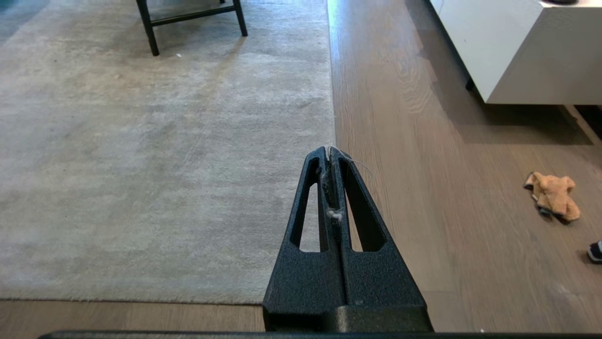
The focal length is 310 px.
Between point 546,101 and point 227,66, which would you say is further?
point 227,66

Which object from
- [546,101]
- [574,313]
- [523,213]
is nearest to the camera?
[574,313]

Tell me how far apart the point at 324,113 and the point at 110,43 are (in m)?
1.067

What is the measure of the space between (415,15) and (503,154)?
3.110 feet

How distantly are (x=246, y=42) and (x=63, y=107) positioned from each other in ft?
2.511

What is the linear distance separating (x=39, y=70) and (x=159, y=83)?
526mm

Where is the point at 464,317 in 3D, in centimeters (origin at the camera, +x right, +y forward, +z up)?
(37.5, 68.7, -32.1)

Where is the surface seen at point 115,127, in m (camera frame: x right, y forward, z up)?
(-0.637, 1.043, 0.168)

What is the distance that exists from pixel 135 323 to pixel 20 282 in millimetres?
315

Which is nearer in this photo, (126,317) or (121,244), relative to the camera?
(126,317)

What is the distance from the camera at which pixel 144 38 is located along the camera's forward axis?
4.576ft

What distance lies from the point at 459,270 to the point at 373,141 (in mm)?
462

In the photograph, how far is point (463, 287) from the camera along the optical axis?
0.726m

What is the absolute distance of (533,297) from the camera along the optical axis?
70.9 centimetres

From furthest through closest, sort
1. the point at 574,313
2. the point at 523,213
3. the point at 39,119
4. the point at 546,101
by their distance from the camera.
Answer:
1. the point at 39,119
2. the point at 546,101
3. the point at 523,213
4. the point at 574,313

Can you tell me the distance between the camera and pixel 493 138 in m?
1.021

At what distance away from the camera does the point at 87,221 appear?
2.710 feet

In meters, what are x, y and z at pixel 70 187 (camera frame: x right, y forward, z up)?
(-0.678, 0.892, -0.034)

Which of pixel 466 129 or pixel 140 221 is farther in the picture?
pixel 466 129

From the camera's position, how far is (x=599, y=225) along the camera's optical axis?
2.693 ft

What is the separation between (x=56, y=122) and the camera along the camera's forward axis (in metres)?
1.055

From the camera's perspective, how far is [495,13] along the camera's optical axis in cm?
91.7

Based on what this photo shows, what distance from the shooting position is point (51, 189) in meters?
0.887
